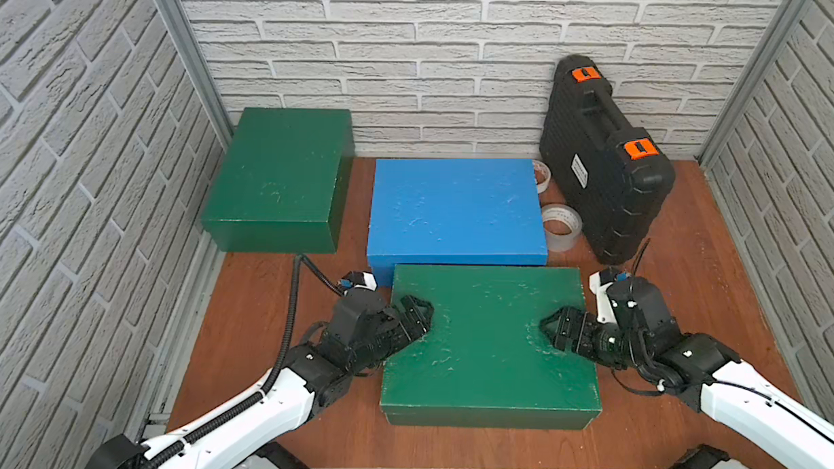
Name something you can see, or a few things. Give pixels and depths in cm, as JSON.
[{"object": "black tool case orange latches", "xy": [582, 123], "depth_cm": 98.4}]
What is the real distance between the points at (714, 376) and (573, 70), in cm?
64.8
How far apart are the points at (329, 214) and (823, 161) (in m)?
0.920
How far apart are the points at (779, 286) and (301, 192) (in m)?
0.995
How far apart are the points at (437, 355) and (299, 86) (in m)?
0.689
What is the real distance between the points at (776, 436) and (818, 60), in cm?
73.1
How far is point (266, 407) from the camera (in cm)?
53.9
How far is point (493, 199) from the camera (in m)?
0.997
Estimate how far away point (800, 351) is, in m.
0.941
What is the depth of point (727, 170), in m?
1.204
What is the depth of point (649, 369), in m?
0.611
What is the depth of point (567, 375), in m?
0.775
